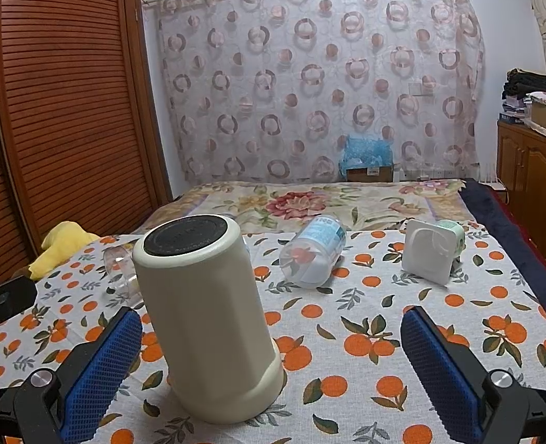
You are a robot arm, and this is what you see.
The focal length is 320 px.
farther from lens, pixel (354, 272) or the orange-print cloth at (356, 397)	Pixel (354, 272).
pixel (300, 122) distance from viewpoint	84 in.
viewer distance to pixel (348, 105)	80 in.
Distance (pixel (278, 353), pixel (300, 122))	82 in.
